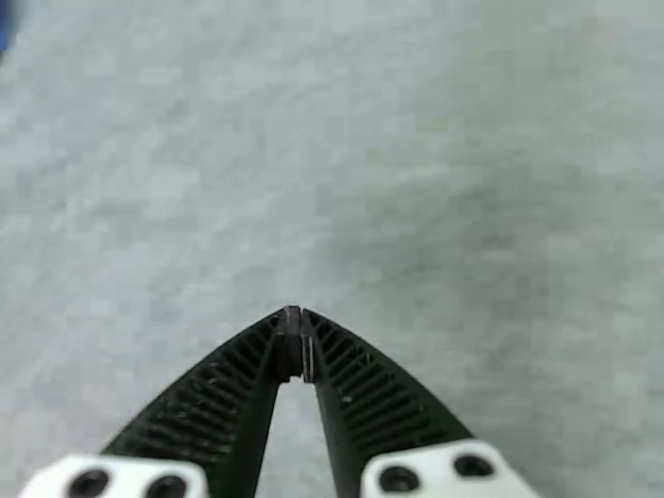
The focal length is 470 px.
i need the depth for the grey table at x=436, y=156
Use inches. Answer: 8
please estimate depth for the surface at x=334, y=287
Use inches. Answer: 7
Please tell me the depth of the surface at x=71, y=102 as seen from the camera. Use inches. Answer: 8
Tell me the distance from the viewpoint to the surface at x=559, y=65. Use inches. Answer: 8
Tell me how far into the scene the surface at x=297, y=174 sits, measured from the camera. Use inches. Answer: 7
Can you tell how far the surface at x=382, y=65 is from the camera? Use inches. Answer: 8
